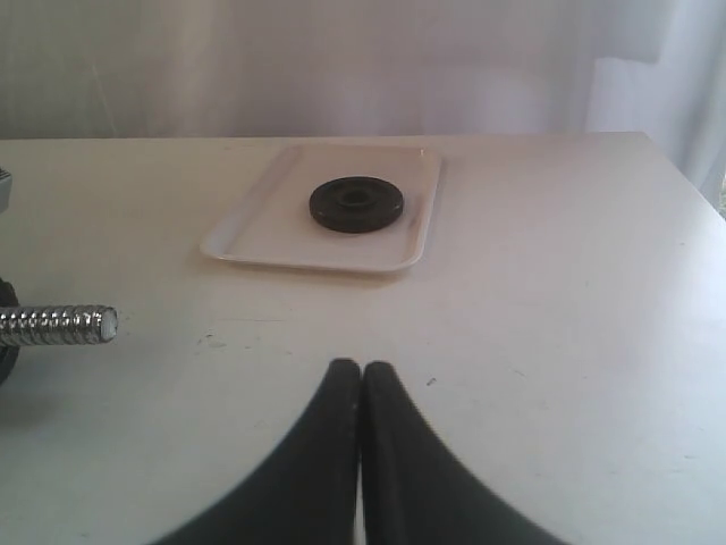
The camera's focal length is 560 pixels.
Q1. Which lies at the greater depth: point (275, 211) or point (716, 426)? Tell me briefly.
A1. From the camera's viewpoint, the farther of point (275, 211) and point (716, 426) is point (275, 211).

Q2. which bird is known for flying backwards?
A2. The hummingbird

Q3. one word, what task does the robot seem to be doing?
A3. Pick-and-place

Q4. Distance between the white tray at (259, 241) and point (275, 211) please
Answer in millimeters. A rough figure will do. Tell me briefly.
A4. Straight-line distance, the white tray at (259, 241) to point (275, 211): 56 mm.

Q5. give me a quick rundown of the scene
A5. A pale tabletop holds a shallow off-white tray with a round black disc in it. A shiny ribbed metal cylinder and some dark parts poke in from the left edge. Dark gripper fingers point in from the bottom, and a pale, curtain-like backdrop hangs behind the table.

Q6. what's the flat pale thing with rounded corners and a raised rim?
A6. A shallow tray

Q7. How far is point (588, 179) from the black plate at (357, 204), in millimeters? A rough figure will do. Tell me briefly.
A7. Point (588, 179) and the black plate at (357, 204) are 248 mm apart.

